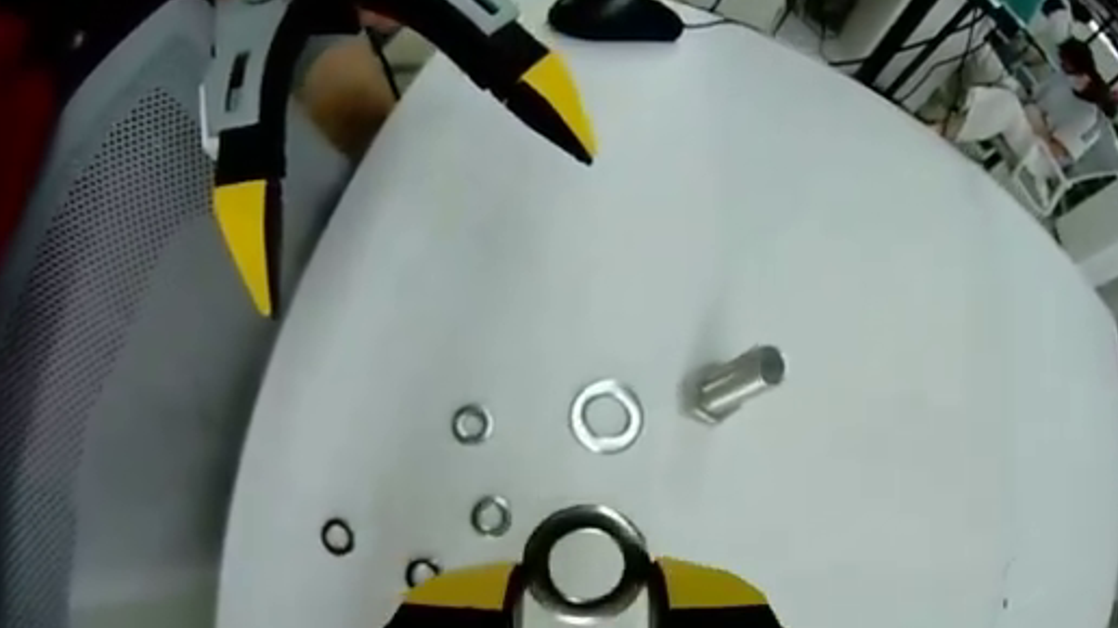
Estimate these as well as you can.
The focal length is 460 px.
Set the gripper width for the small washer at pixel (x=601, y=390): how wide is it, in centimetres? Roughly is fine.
Looks like 4 centimetres.

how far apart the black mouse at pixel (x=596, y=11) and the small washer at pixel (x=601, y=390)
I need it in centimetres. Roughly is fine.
Approximately 29 centimetres.

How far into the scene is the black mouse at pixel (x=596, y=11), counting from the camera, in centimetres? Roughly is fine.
Somewhere near 28 centimetres.

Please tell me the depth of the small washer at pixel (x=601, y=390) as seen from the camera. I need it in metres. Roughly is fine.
That's 0.23 metres.

